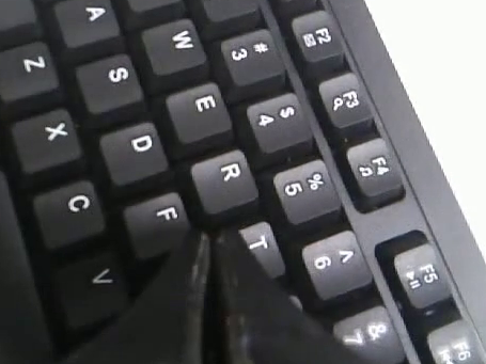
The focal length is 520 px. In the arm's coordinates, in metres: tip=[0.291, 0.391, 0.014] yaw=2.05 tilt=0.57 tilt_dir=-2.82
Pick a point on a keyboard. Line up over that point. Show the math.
Keyboard: pixel (93, 86)
Where the gripper would land: (206, 295)
Gap right in the picture ≈ -0.030 m
Gap up in the picture ≈ 0.051 m
Picture right, in the arm's axes = (cos(yaw), sin(yaw)) = (cos(2.05), sin(2.05)) = (-0.461, 0.887)
Picture up, in the arm's axes = (-sin(yaw), cos(yaw)) = (-0.887, -0.461)
Move = gap right × picture right + gap up × picture up = -0.030 × (-0.461, 0.887) + 0.051 × (-0.887, -0.461) = (-0.031, -0.050) m
Goal = tip + move = (0.291, 0.391) + (-0.031, -0.050) = (0.260, 0.341) m
Length of the move = √((-0.031)² + (-0.050)²) = 0.059 m
Lined up already (within 0.02 m)? 0.059 ≥ 0.02, so no
